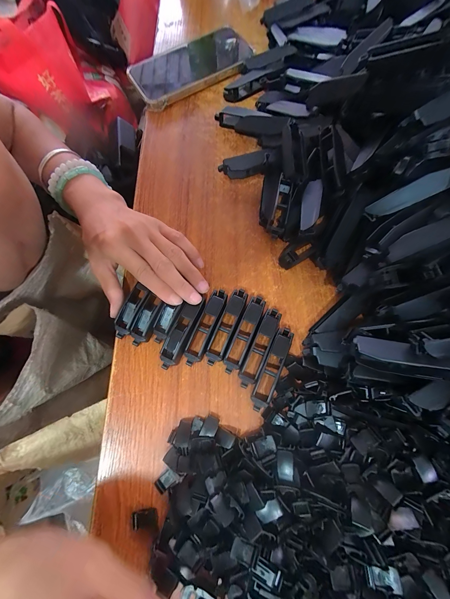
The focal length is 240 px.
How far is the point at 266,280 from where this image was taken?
25.0 cm

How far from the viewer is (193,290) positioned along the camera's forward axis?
22.6cm

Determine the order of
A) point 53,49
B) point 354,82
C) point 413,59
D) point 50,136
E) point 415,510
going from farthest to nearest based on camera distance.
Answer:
point 53,49 → point 50,136 → point 354,82 → point 413,59 → point 415,510

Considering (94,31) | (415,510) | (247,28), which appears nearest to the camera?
(415,510)

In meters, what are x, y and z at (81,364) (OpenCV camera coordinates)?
(-0.209, 0.095, 0.347)

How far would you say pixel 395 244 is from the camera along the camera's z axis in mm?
198

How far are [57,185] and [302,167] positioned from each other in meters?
0.264

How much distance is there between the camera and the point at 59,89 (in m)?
0.514

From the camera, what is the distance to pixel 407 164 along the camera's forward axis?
0.198 metres

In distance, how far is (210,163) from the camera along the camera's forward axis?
0.295 metres

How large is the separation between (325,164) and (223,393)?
249 mm

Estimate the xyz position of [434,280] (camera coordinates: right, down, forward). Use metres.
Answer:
(0.161, -0.015, 0.184)

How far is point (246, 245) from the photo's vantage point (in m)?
0.262

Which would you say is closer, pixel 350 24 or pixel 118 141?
pixel 350 24

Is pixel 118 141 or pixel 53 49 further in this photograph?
pixel 118 141

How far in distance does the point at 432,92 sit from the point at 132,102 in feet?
2.654

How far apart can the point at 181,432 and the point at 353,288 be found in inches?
7.79

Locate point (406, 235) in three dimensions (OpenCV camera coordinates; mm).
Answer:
(149, -53, 197)

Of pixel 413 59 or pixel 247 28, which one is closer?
pixel 413 59

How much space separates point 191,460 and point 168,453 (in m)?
0.020

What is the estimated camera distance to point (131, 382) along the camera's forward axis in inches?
8.91

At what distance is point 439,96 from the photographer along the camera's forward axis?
186 mm

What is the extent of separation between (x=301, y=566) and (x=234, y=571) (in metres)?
0.049
